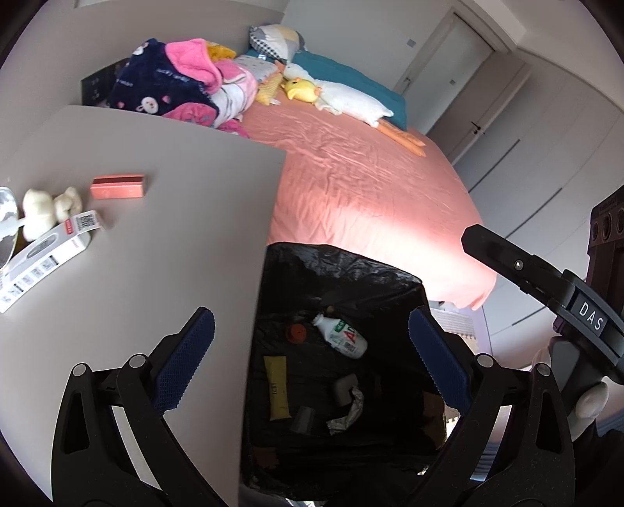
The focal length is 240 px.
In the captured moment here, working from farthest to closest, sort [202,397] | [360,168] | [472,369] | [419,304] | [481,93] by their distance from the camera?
[481,93]
[360,168]
[419,304]
[202,397]
[472,369]

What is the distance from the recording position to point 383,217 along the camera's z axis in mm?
901

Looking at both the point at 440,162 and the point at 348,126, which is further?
the point at 440,162

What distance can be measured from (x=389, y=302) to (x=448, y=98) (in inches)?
171.39

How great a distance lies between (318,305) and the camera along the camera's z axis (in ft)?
1.65

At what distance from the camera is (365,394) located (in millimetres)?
453

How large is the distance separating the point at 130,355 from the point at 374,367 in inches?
19.63

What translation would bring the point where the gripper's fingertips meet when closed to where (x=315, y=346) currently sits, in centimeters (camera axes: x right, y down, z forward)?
(0.7, 17.8, 36.7)

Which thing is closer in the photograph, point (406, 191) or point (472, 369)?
point (472, 369)

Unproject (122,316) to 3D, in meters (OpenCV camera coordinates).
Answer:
(-0.158, 0.056, 0.147)

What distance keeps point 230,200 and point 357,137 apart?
1144 millimetres

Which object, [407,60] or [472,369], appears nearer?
[472,369]

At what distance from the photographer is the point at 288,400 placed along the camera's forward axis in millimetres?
411

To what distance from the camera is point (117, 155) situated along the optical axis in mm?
220

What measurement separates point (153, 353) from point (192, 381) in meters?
0.11

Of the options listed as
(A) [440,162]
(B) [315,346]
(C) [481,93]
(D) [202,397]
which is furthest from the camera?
(C) [481,93]

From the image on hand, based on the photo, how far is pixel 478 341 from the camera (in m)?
1.45

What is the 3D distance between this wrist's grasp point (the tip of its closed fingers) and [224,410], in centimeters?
11.5

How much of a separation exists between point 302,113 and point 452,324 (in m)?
1.63

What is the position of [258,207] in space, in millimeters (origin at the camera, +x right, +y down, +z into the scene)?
(-63, -48, 273)

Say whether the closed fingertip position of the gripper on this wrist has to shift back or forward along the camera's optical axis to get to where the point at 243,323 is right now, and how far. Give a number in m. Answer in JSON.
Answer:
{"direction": "forward", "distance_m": 0.064}

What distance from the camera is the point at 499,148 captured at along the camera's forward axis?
1.78m

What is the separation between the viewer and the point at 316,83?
124.1 centimetres

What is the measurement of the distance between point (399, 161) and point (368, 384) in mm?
1191

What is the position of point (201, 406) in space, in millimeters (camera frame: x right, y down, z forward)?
(-85, 121, 141)

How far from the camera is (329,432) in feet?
1.26

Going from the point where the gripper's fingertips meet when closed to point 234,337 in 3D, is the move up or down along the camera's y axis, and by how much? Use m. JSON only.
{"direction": "down", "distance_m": 0.040}
